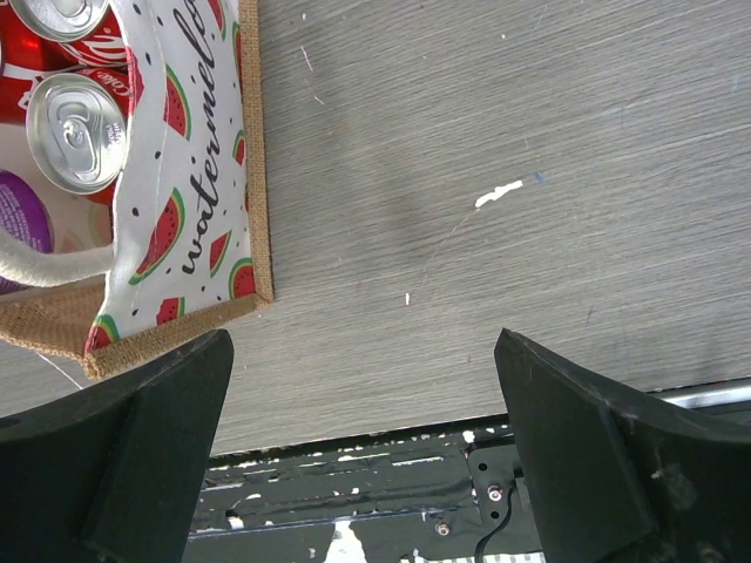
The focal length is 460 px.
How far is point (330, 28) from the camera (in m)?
0.289
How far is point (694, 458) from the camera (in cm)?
5.9
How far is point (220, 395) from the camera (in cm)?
14.1
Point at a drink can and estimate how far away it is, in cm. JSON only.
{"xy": [76, 117], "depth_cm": 20.9}
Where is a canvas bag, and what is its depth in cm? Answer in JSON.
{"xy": [113, 327], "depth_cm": 19.2}
